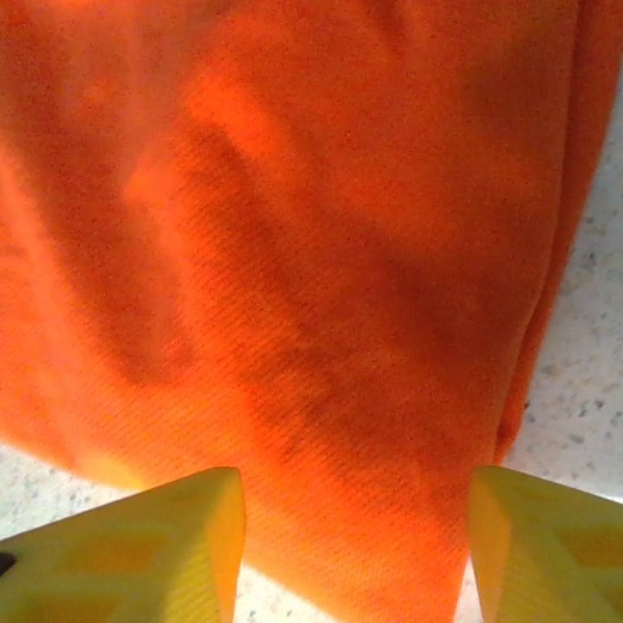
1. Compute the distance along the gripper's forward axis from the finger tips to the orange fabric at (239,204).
about 5.1cm
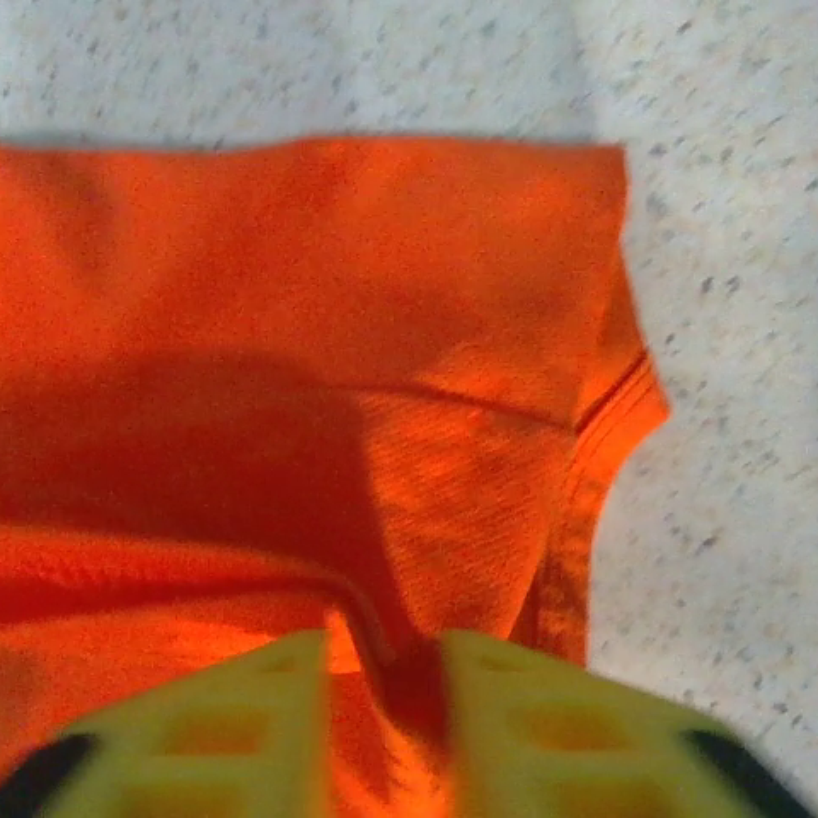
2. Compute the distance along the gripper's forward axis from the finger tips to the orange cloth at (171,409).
about 6.7cm
